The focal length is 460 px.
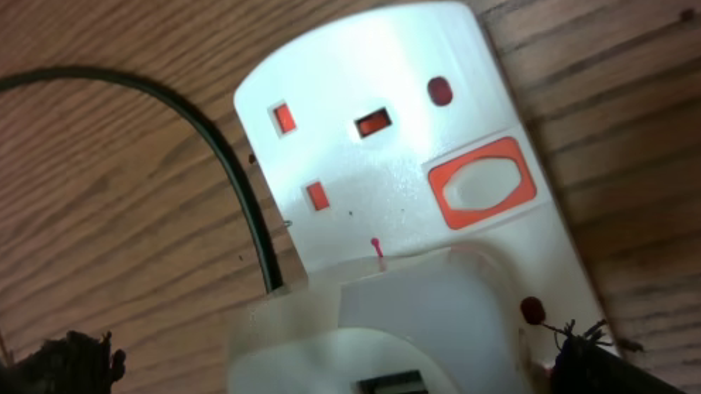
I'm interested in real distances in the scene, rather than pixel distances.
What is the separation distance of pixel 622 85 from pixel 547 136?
20 mm

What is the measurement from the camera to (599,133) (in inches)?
4.55

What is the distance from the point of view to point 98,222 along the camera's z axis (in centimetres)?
19.1

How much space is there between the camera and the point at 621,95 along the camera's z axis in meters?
0.112

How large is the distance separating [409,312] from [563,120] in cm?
6.9

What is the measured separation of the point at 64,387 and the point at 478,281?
75 millimetres

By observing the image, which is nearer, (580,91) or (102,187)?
(580,91)

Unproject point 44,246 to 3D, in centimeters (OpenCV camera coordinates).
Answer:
(-14.2, 2.3, 20.7)

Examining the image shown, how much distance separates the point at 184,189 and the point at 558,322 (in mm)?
130

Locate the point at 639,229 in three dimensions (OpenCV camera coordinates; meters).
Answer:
(0.072, 0.008, 0.117)

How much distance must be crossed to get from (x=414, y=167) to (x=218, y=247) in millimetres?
92

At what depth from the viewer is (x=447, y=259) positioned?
9.0cm

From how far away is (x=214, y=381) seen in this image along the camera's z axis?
183 millimetres

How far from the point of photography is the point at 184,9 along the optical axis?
0.506 feet

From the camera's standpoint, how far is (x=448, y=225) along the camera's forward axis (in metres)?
0.107

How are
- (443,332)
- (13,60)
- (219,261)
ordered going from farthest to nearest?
(13,60) → (219,261) → (443,332)

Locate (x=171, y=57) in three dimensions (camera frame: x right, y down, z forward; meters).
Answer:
(-0.064, -0.050, 0.160)

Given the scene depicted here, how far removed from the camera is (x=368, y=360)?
0.277 ft

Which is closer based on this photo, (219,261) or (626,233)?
(626,233)

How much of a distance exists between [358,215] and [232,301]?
0.263 ft

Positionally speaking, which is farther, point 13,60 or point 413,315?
point 13,60

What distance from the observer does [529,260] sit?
0.344 feet

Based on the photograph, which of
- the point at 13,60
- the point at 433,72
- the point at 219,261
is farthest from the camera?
the point at 13,60
